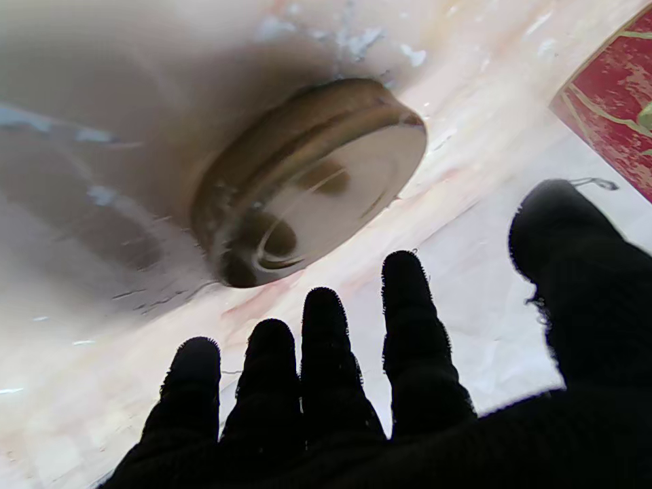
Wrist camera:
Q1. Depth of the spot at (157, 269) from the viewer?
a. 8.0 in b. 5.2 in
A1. b. 5.2 in

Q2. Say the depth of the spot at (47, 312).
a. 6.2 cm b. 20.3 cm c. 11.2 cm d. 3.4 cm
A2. c. 11.2 cm

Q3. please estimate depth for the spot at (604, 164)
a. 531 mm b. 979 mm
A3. a. 531 mm

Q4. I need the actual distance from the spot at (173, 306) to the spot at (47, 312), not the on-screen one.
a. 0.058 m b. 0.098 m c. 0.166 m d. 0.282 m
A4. a. 0.058 m

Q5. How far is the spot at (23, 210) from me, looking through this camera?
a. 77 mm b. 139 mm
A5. a. 77 mm

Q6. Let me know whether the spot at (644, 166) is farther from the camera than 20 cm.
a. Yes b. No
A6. a. Yes

